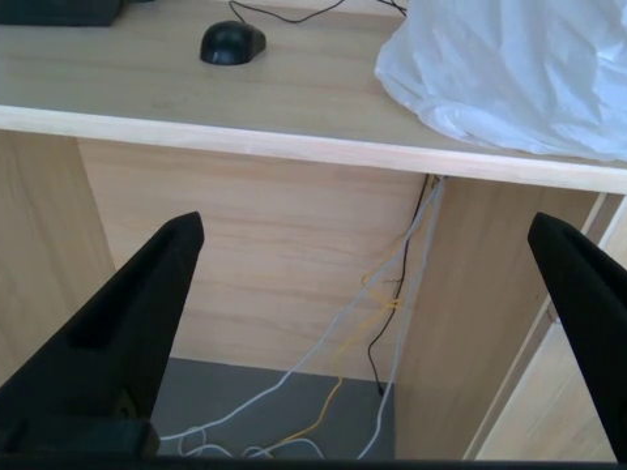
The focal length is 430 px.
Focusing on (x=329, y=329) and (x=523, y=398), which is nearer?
(x=523, y=398)

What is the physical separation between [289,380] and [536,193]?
2.906ft

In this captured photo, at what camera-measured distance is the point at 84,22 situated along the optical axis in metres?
0.51

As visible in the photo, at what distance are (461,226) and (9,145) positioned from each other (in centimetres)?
71.7

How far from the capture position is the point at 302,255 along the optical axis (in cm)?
93.2

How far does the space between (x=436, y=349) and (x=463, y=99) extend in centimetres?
53.4

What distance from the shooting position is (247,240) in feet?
3.06

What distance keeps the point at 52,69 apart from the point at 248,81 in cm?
16.6

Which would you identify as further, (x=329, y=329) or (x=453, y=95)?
(x=329, y=329)

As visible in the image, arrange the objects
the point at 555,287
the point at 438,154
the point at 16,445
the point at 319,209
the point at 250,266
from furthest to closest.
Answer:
the point at 250,266 → the point at 319,209 → the point at 438,154 → the point at 555,287 → the point at 16,445

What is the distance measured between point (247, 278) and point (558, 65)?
843 millimetres

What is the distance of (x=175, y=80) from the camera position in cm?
36.5

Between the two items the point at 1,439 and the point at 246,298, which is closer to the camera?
the point at 1,439

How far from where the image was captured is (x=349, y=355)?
3.530 ft

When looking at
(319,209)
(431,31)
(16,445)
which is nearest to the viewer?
(16,445)

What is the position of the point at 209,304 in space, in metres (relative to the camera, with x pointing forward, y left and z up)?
(1.065, 0.261, -0.177)

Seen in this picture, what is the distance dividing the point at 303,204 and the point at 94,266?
1.592ft

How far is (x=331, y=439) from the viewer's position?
1028mm

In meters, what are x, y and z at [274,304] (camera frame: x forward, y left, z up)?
(1.029, 0.097, -0.172)

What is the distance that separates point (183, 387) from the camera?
1.13 meters

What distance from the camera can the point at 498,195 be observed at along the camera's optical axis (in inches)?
19.74

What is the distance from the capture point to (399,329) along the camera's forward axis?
3.265 ft

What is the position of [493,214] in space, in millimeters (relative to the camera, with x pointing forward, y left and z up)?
(515, -220, 24)
